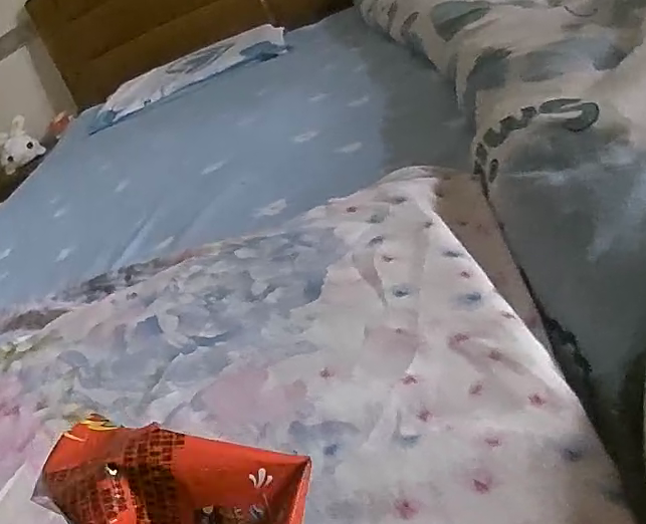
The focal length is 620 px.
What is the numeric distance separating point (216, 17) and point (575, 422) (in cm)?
220.1

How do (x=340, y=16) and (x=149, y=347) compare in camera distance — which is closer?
(x=149, y=347)

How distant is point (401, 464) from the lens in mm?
210

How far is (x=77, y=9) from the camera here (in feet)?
6.921

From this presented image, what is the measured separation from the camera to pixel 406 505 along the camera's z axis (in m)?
0.193

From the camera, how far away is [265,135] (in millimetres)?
1026

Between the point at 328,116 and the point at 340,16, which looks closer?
the point at 328,116

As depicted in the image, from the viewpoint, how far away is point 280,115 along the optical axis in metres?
1.104

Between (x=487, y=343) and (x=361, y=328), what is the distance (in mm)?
66

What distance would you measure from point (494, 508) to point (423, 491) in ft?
0.087

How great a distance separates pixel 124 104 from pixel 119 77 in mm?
409

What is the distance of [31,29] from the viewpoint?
2188mm

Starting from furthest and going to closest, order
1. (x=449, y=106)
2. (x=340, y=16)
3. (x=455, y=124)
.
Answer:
(x=340, y=16)
(x=449, y=106)
(x=455, y=124)

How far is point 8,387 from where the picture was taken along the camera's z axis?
0.388m

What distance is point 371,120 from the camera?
0.895 meters

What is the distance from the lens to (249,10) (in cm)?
211.9

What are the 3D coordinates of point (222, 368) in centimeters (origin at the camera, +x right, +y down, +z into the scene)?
(-5.0, 5.4, 30.6)

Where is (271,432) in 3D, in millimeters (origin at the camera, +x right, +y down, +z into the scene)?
(-21, 70, 249)

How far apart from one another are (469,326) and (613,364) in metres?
0.083

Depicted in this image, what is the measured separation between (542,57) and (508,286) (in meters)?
0.266

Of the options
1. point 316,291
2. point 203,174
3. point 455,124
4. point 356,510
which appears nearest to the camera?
point 356,510

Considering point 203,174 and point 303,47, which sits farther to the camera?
point 303,47

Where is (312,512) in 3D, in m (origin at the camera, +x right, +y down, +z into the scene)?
(-0.002, 0.087, 0.204)
